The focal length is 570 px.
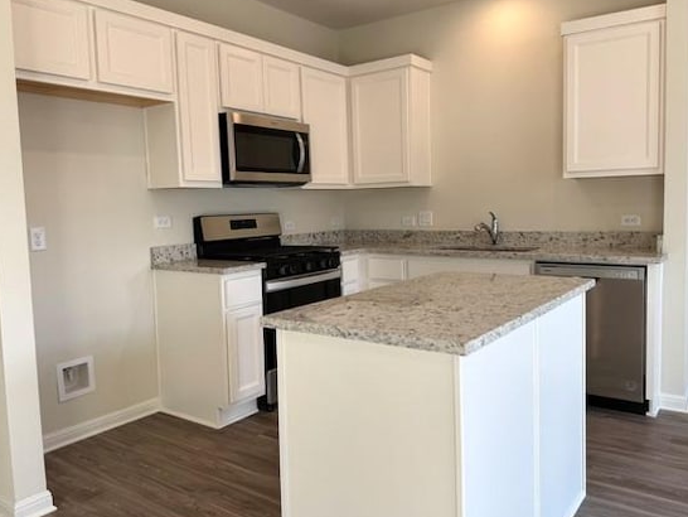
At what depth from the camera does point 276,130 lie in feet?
12.4

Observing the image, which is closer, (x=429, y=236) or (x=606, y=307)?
(x=606, y=307)

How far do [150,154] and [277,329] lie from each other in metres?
2.10

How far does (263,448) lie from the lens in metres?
3.00

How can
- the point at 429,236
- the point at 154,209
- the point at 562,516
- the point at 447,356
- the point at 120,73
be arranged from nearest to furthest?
the point at 447,356 → the point at 562,516 → the point at 120,73 → the point at 154,209 → the point at 429,236

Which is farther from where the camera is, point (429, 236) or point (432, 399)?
point (429, 236)

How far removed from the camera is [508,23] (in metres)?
4.02

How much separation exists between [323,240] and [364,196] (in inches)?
21.2

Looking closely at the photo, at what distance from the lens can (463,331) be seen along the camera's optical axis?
1.45m

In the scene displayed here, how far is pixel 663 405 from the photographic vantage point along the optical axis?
3340mm

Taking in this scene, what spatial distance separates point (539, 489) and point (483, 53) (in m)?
3.22

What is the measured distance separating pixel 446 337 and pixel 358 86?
3419 millimetres

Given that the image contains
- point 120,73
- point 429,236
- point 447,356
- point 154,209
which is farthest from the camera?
point 429,236

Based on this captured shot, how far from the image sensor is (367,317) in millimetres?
1654

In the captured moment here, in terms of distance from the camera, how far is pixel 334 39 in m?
4.87

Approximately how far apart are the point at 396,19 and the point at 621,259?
2625 millimetres

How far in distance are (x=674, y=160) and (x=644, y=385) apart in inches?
50.8

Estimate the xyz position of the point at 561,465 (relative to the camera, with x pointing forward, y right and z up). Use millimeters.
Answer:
(2106, 800, -762)

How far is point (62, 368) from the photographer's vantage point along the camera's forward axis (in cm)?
309

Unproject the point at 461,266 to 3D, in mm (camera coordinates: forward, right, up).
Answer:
(3784, 783, -54)

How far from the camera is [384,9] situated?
4358mm

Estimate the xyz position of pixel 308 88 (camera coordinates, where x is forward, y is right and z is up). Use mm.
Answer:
(4102, -258, 1222)
